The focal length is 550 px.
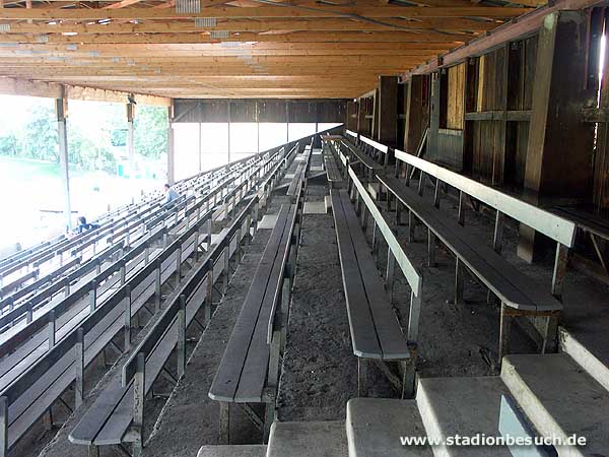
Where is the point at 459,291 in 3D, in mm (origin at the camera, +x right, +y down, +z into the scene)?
(987, 405, 3533)

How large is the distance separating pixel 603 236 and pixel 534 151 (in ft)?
4.37

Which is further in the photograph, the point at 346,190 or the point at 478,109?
the point at 346,190

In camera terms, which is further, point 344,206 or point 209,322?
point 344,206

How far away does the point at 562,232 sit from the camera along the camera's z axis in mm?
2416

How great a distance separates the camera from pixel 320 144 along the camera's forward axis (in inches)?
911

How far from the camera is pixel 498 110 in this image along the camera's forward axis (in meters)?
5.43

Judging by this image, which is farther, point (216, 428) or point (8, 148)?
point (8, 148)

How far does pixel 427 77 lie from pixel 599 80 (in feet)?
17.3

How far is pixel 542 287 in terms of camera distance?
2646 mm

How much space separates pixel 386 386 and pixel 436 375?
0.91 feet

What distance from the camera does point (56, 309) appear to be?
391 centimetres

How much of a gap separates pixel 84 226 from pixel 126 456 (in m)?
9.34

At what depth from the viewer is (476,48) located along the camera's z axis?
6.00 meters

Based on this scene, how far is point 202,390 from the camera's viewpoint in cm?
352

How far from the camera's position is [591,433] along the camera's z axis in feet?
6.16

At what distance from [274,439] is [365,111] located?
1516cm

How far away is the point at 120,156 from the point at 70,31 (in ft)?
130

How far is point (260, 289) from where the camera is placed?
13.5 ft

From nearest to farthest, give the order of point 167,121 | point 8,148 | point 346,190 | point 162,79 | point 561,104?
point 561,104 < point 346,190 < point 162,79 < point 167,121 < point 8,148

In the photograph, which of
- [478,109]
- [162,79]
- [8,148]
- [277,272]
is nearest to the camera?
[277,272]

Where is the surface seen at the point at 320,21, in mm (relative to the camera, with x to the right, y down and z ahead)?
(165, -2166, 5809)

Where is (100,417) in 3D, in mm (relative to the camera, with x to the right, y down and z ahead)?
(-1106, 1028, 3010)
